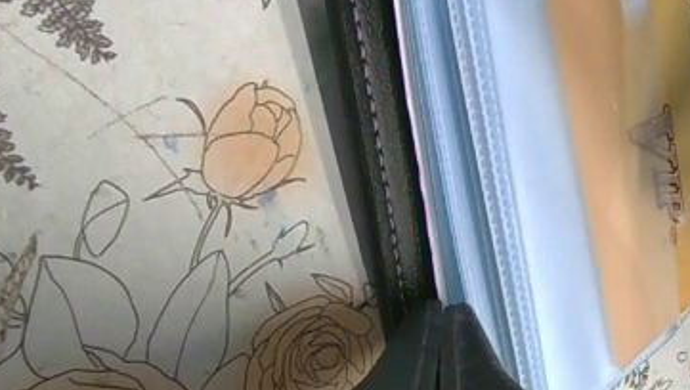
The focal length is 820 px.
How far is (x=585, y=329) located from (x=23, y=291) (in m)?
0.103

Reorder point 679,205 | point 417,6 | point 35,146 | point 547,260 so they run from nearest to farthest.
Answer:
1. point 35,146
2. point 417,6
3. point 547,260
4. point 679,205

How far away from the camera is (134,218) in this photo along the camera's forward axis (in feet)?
0.387

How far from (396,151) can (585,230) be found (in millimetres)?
45

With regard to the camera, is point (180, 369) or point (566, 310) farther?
point (566, 310)

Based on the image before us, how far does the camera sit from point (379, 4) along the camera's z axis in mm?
131

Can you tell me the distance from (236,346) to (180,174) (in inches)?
1.11

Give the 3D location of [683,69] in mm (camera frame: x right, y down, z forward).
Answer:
(73, -27, 171)

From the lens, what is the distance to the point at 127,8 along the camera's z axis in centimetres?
11.5

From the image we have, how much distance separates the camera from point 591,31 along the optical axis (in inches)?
5.93

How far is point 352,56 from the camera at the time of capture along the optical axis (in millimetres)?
130

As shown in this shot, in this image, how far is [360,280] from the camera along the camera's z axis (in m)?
0.143

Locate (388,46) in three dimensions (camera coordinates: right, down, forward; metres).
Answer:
(0.008, -0.024, 0.134)

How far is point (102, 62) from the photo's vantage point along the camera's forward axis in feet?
0.372

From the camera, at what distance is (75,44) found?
4.37 inches

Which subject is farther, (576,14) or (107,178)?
(576,14)

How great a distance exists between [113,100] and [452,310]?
2.43 inches
